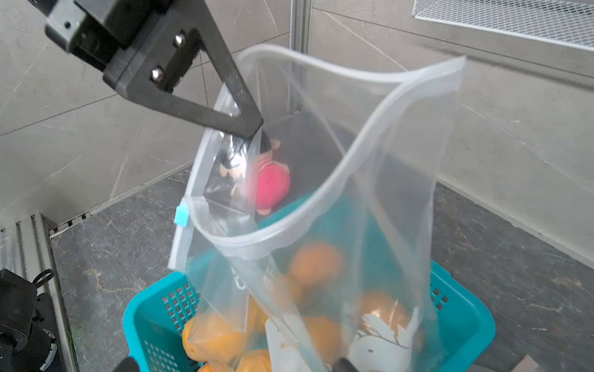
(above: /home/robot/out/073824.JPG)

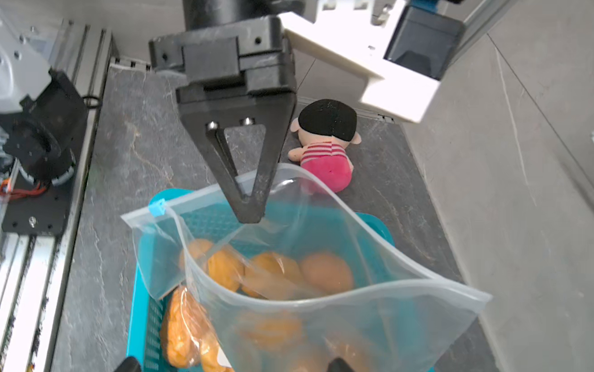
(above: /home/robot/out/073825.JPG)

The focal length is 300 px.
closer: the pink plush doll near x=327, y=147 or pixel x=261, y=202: pixel x=261, y=202
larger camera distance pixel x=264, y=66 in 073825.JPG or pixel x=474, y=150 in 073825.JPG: pixel x=474, y=150 in 073825.JPG
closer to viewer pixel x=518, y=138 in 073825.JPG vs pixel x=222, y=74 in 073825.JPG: pixel x=222, y=74 in 073825.JPG
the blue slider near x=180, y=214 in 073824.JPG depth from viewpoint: 18.4 centimeters
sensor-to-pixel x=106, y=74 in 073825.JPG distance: 51.2 centimeters
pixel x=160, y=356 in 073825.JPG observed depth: 32.0 centimeters
